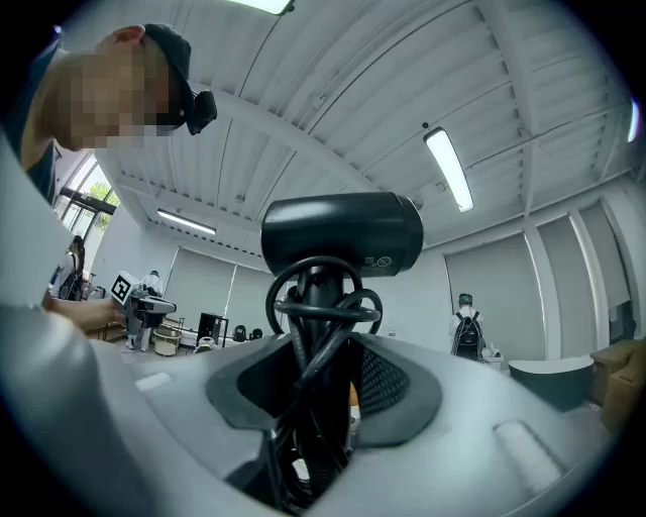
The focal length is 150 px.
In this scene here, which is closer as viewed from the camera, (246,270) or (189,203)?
(189,203)

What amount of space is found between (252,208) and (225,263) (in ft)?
8.267

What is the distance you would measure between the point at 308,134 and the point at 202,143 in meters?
1.287

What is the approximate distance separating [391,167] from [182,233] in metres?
4.975

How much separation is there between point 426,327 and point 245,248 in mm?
4723

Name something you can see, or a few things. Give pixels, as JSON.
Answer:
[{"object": "hair dryer", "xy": [341, 235]}]

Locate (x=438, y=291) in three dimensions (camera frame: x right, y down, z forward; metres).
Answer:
(2.232, 0.614, 2.474)

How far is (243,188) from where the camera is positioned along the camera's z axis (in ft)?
6.490

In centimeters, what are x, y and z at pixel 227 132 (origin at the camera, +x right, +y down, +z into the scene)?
(-100.6, -135.1, 119.5)

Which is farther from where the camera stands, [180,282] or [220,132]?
[180,282]

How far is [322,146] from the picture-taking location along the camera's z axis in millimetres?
1324

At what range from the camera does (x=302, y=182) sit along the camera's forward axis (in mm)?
1843

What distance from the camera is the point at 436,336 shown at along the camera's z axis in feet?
7.259

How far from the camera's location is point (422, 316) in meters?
2.560

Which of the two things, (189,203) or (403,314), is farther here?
(403,314)

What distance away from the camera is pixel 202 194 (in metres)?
2.067

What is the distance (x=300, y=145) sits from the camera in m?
1.201

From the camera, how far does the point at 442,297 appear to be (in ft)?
7.793
